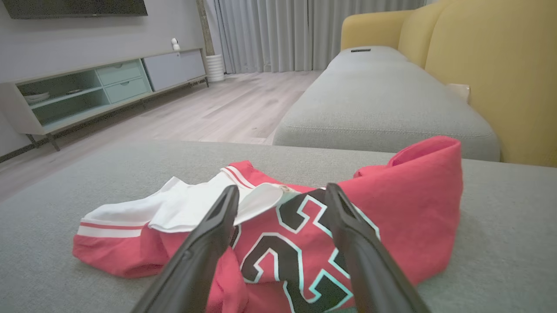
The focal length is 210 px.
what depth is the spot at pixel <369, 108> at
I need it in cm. Roughly 57.6 cm
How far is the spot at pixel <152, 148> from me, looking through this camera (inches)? Roughly 17.8 in
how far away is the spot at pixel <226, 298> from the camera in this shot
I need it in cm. Roughly 12.8 cm
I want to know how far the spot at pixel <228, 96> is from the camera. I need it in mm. Roughly 2401 mm
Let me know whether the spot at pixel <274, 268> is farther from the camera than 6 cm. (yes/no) Yes
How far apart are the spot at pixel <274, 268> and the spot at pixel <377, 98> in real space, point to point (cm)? Roughly 62.8 cm
